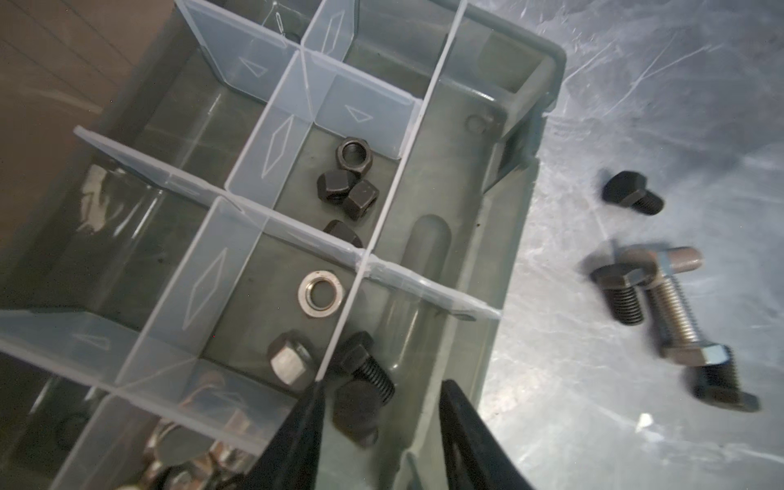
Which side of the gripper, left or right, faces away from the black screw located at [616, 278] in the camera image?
left
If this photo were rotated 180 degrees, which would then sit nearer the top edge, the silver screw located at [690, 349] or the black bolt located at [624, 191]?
the silver screw
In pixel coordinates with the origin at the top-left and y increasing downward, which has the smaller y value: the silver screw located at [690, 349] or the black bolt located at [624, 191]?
the black bolt
